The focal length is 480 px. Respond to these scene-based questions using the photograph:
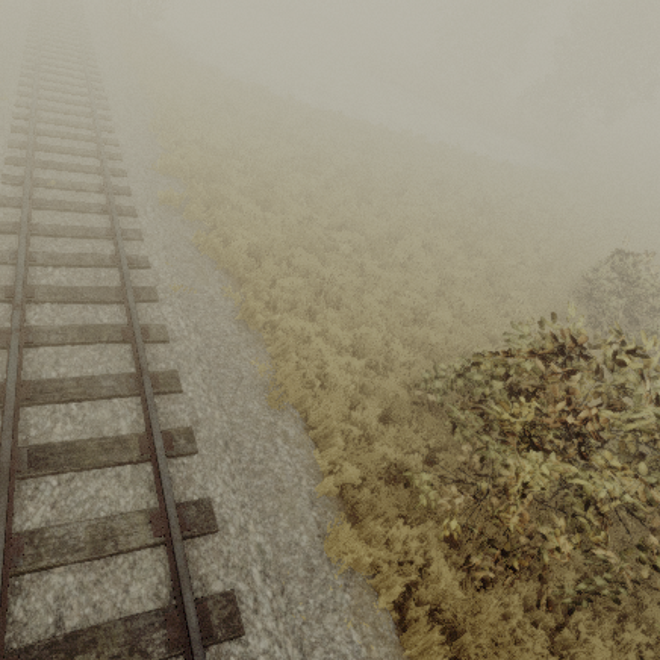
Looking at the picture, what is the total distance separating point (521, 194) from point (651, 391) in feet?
60.0

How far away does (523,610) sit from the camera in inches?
255

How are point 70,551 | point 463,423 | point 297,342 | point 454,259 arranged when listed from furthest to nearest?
point 454,259, point 297,342, point 463,423, point 70,551

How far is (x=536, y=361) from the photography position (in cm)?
553

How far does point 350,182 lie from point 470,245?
183 inches

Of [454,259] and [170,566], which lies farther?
[454,259]

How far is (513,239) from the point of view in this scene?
16867 millimetres

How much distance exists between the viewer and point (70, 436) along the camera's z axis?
5529mm

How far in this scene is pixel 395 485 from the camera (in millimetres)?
6938

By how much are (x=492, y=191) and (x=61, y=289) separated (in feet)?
62.5

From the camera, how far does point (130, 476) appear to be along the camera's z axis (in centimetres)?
539

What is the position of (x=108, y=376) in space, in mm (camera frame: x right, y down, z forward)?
(-2978, 612, 6330)

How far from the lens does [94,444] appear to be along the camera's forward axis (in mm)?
5490

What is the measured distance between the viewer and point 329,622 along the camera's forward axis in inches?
198

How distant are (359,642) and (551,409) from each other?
3.07 m

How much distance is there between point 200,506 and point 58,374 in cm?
266

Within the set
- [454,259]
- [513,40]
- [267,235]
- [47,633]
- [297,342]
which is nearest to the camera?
[47,633]

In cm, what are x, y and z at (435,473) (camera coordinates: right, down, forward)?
(150, 205, 713)

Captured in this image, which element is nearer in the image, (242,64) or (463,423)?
(463,423)

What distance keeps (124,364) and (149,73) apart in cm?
1825

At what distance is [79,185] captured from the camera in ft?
33.3

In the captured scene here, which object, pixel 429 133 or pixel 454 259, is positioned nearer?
pixel 454 259
